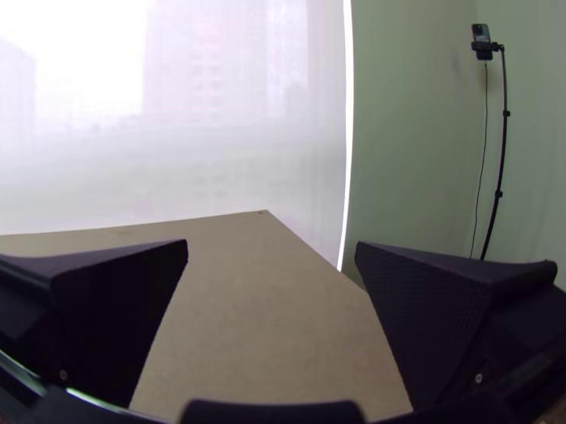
1. distance from camera to point column 284, row 327? (in centimetres)
26.7 cm
2. distance from camera to point column 359, row 382? (in centimetres)
19.4 cm
3. distance from camera to point column 205, row 337? (in centimetres)
24.7 cm
4. distance from camera to point column 362, row 111? (in centimetres)
69.7 cm
5. distance from camera to point column 185, row 84? (in centimetres)
48.9 cm
6. distance from camera to point column 101, row 131? (in centimetres)
44.3 cm
7. In this photo, does point column 237, row 254 lie less than 20 cm from the point the shot was taken from? Reply YES or NO.
NO
8. Q: distance between point column 101, row 131 and point column 205, row 337? (in centimetres)
45.4 cm
